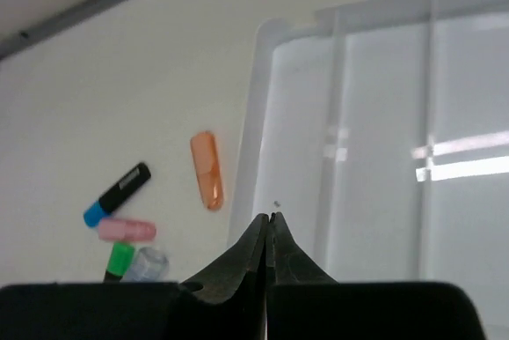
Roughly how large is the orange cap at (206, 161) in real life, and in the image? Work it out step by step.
Real span: about 8.6 cm
Edge pixels: (201, 132), (215, 210)
Span in the image = sqrt((215 - 201)^2 + (210 - 132)^2) = 79 px
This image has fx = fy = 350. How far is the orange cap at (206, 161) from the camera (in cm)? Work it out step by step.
Distance from the camera = focal length * real span / span in the image = 350 * 8.6 / 79 = 38.1 cm
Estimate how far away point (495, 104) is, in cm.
26.3
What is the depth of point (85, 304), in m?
0.033
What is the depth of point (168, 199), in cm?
39.3
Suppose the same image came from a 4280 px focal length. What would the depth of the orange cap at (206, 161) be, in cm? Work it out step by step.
Distance from the camera = focal length * real span / span in the image = 4280 * 8.6 / 79 = 465.9 cm
